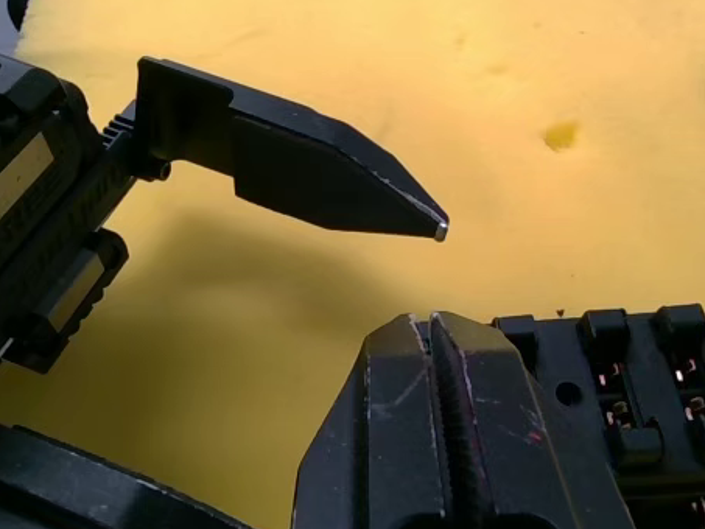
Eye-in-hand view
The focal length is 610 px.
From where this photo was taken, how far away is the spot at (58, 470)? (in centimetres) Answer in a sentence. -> The spot at (58, 470) is at a depth of 9.6 centimetres.
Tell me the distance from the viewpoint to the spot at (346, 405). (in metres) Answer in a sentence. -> The depth of the spot at (346, 405) is 0.074 metres.
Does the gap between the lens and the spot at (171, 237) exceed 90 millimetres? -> Yes.
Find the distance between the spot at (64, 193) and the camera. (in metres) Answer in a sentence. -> The camera sees the spot at (64, 193) at a depth of 0.133 metres.
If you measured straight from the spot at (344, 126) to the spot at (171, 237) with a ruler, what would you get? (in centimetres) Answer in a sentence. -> In the real scene, the spot at (344, 126) and the spot at (171, 237) are separated by 6.6 centimetres, point to point.
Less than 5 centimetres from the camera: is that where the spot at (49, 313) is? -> No.
